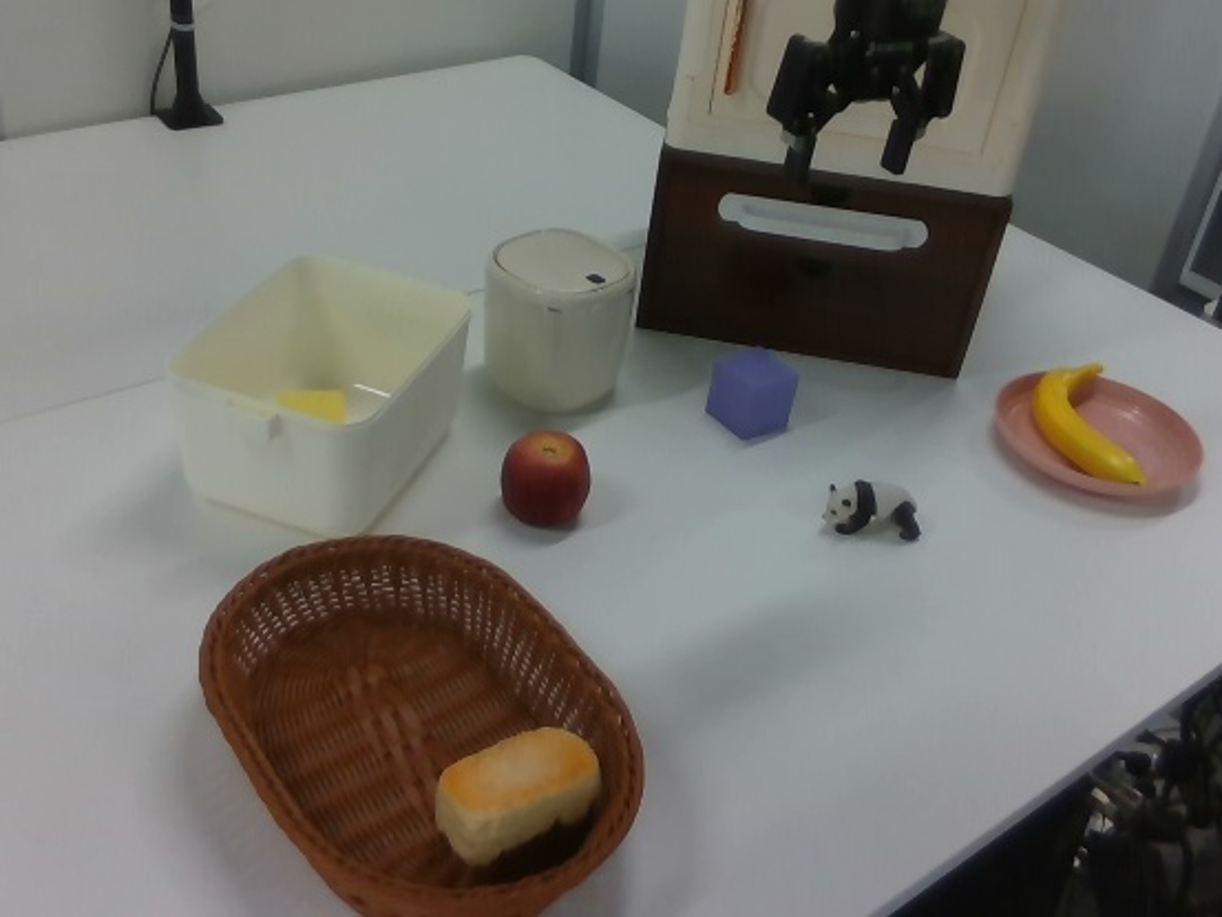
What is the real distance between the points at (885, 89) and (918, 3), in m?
0.076
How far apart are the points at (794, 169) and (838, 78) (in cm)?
7.0
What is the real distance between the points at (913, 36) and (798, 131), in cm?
10.0
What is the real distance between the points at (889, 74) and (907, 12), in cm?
6.1
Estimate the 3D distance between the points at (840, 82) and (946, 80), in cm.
9.2
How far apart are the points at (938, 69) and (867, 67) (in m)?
0.077
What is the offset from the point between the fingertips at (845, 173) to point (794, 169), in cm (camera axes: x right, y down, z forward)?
-4.4, 0.2, -3.4
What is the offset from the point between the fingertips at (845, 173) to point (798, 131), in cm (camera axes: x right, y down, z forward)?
-4.4, -2.2, -5.2
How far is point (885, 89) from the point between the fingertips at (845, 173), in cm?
7.1
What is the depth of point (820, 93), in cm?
96.0
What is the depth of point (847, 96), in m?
0.947
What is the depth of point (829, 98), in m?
0.953
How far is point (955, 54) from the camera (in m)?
0.975
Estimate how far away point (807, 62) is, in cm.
92.3
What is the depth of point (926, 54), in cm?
96.7
